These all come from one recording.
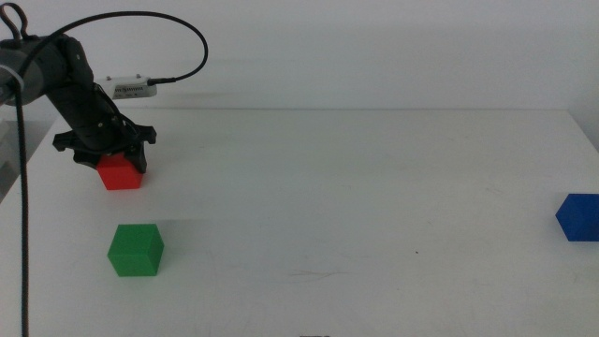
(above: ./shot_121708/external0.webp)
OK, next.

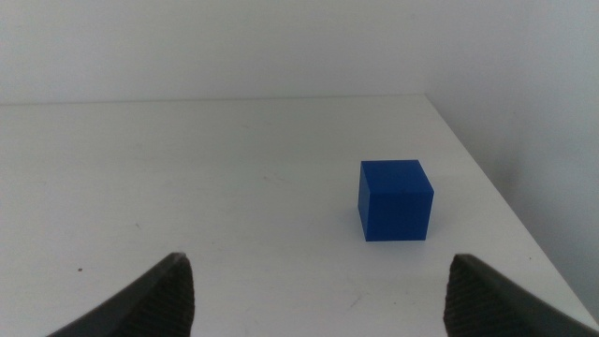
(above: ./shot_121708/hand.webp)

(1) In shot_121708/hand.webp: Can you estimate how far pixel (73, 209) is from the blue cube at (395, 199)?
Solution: Going straight from the blue cube at (395, 199) to pixel (73, 209) covers 30.0 cm.
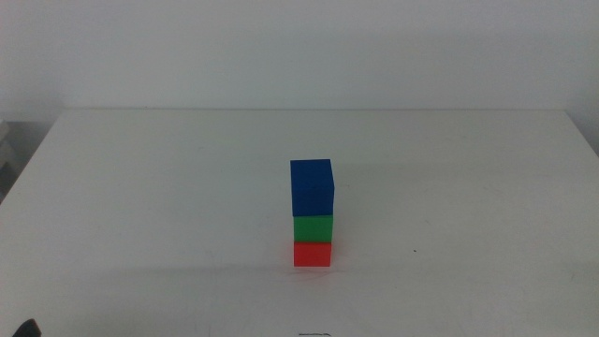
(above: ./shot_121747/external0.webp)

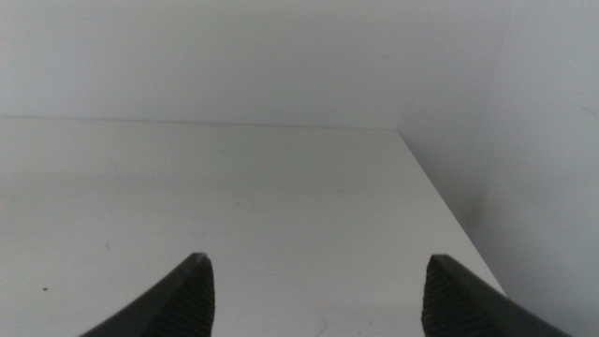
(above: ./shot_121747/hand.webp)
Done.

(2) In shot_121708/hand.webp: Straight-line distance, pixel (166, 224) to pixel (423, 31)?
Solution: Straight-line distance, pixel (166, 224) to pixel (423, 31): 43.5 cm.
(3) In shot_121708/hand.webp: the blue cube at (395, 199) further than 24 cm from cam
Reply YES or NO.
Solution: YES
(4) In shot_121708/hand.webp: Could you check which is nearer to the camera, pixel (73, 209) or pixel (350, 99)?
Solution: In the depth comparison of pixel (73, 209) and pixel (350, 99), the closer one is pixel (73, 209).
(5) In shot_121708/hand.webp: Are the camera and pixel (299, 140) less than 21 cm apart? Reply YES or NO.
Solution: NO
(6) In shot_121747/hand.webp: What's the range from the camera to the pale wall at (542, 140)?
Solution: The pale wall at (542, 140) sits 51.4 cm from the camera.
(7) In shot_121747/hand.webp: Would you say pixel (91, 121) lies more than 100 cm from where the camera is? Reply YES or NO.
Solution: NO
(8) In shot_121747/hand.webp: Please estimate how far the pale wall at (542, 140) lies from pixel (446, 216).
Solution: Pixel (446, 216) lies at a distance from the pale wall at (542, 140) of about 16.8 cm.
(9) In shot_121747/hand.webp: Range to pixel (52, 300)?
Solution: The photo places pixel (52, 300) at a depth of 32.2 cm.
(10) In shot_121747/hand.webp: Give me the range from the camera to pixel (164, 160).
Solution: Along the camera's viewing axis, pixel (164, 160) is 52.4 cm out.
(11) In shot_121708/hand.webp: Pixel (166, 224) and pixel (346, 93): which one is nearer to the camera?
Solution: Comparing how far pixel (166, 224) and pixel (346, 93) are from the camera, the nearer is pixel (166, 224).
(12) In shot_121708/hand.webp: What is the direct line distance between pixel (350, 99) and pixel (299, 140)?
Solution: The 3D distance between pixel (350, 99) and pixel (299, 140) comes to 15.2 cm.
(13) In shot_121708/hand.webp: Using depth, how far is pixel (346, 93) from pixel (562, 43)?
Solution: The real-world distance between pixel (346, 93) and pixel (562, 43) is approximately 28.0 cm.
